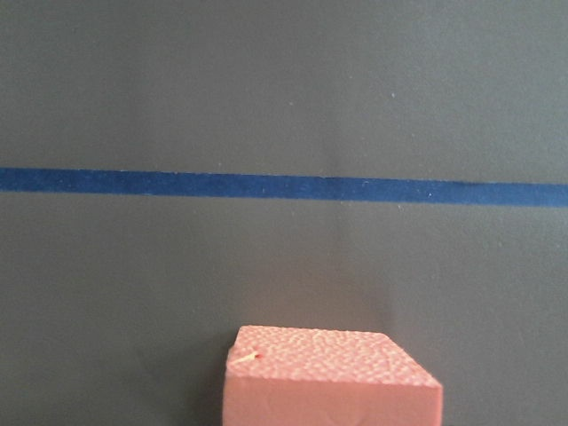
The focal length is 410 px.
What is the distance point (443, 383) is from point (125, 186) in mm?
157

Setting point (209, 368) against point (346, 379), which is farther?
point (209, 368)

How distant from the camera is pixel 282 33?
0.176 metres

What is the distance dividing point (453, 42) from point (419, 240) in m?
0.087

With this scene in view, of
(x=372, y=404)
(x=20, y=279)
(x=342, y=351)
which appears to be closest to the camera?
(x=372, y=404)

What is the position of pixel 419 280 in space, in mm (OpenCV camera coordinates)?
(57, 28, 175)

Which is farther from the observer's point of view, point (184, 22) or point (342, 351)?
point (184, 22)

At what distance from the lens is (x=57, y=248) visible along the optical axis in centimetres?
16.9

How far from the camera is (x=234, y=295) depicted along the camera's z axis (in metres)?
0.171

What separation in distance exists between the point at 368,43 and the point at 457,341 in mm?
133

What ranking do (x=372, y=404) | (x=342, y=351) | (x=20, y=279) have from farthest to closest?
(x=20, y=279), (x=342, y=351), (x=372, y=404)

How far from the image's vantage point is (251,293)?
0.172m

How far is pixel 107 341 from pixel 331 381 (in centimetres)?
10.1

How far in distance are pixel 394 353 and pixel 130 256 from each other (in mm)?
111

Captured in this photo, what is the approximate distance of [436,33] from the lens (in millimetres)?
179

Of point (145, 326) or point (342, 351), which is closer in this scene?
point (342, 351)

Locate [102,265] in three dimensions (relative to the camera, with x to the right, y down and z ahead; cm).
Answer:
(-7.5, 2.1, 17.0)

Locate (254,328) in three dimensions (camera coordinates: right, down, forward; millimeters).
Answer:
(-12, 46, 167)

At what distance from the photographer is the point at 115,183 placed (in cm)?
17.1

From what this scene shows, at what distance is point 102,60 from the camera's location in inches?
6.81

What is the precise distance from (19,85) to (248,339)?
14.1 centimetres

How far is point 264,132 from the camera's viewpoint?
17.4cm

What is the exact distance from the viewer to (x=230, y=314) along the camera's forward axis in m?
0.171
